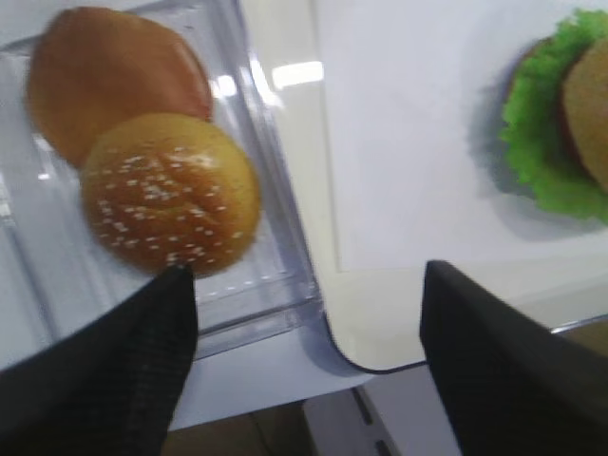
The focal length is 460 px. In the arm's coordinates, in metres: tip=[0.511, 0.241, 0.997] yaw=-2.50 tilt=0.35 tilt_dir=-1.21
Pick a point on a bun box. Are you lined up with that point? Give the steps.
Bun box: at (272, 275)
Spot straight below the gripper: (278, 242)
Offset right in the image ~ -0.004 m
Offset up in the image ~ -0.021 m
Image right, in the arm's axes = (cos(yaw), sin(yaw)) = (cos(-2.50), sin(-2.50)) = (-0.801, -0.598)
Image up, in the arm's axes = (-sin(yaw), cos(yaw)) = (0.598, -0.801)
Move = offset right * image right + offset up * image up = -0.004 * (-0.801, -0.598) + (-0.021) * (0.598, -0.801) = (-0.009, 0.019) m
New position = tip + move = (0.511, 0.241) + (-0.009, 0.019) = (0.502, 0.260) m
Distance to move = sqrt((-0.009)**2 + 0.019**2) = 0.021 m
Lined up (within 0.02 m)? 0.021 >= 0.02, so no
